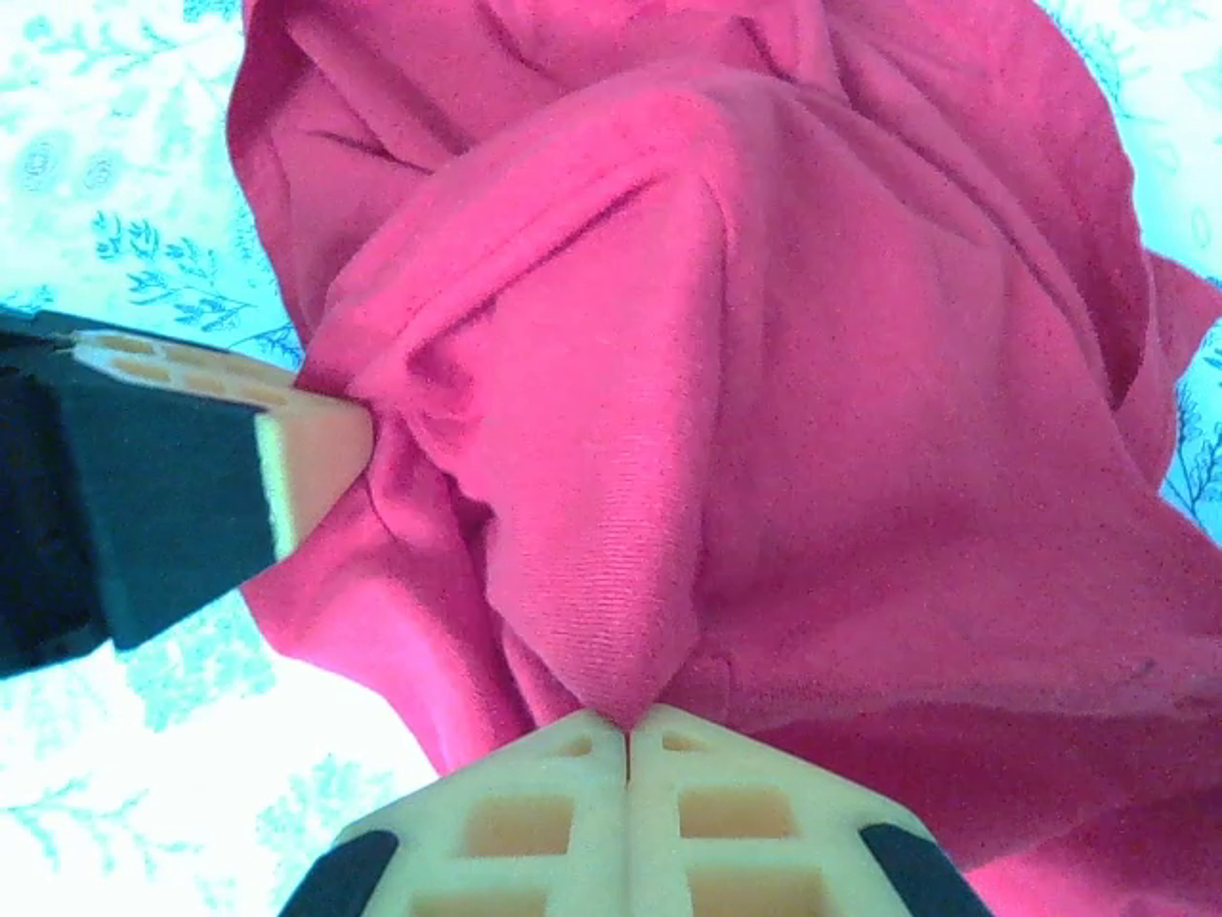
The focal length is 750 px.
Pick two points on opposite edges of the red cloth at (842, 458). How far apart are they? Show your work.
Actual size ≈ 19.6 cm
Edges: (375, 458), (1167, 458)
Size in pixels = 1167 - 375 = 792 px
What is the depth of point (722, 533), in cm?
13.0
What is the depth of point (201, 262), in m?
0.318
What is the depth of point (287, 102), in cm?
30.5
